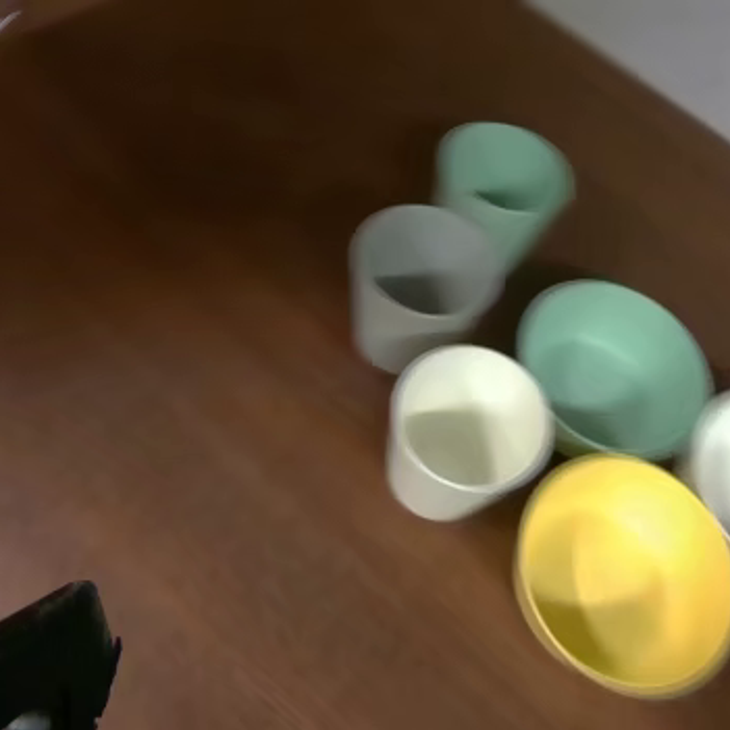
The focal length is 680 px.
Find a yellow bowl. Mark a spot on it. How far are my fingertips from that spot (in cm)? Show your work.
Where the fingertips would meet: at (433, 615), depth ≈ 9.5 cm
Yellow bowl: at (627, 581), depth ≈ 38.9 cm
Forward = object depth - fingertip depth = 38.9 - 9.5 = 29.4 cm
Right of the fingertips ≈ 10.8 cm
Down from the fingertips ≈ 8.4 cm
Distance = sqrt(forward^2 + right^2 + down^2) = sqrt(29.4^2 + 10.8^2 + 8.4^2) = 32.4 cm
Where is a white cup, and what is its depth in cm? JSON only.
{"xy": [473, 423], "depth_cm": 38.4}
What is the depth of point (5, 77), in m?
0.469
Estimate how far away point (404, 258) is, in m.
0.407
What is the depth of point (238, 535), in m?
0.356
